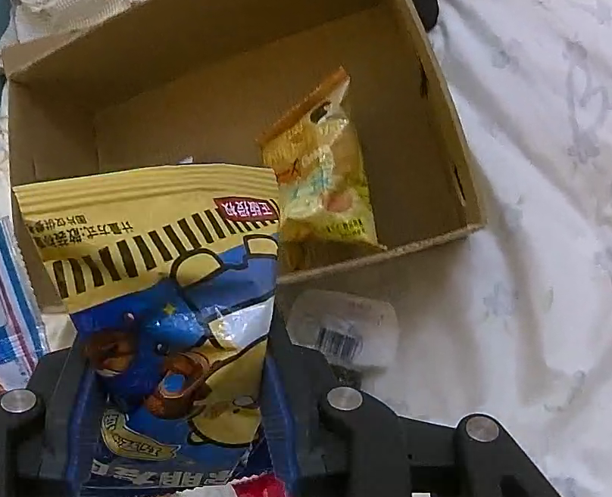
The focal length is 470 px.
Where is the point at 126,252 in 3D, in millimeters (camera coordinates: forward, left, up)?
(84, 34, -1)

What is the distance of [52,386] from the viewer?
77mm

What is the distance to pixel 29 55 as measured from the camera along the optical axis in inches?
11.90

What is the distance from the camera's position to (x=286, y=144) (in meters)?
0.285

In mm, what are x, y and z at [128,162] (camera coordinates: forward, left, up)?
(360, 145, 71)

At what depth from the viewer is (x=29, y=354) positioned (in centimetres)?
18.5

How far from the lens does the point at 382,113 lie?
1.011ft

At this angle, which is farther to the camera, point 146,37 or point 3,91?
point 3,91

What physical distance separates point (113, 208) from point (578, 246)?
0.258 meters

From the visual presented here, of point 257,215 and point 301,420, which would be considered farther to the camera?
point 257,215

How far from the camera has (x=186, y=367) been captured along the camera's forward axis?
0.092m

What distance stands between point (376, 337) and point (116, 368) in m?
0.195

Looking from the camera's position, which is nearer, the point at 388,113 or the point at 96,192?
the point at 96,192

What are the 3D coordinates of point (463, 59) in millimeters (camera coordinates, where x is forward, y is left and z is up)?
(331, -131, 140)

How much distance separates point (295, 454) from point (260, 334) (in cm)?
2.9

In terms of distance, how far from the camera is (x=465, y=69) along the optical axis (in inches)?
12.92

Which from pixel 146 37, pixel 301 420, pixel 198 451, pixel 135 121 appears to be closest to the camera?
pixel 301 420

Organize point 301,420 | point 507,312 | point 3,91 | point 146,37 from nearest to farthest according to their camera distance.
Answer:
point 301,420 < point 507,312 < point 146,37 < point 3,91

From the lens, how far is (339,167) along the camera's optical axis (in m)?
0.257

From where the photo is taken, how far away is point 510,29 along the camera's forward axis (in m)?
0.320

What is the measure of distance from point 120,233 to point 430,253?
23.1 centimetres

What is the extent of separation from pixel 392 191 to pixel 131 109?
0.226 m
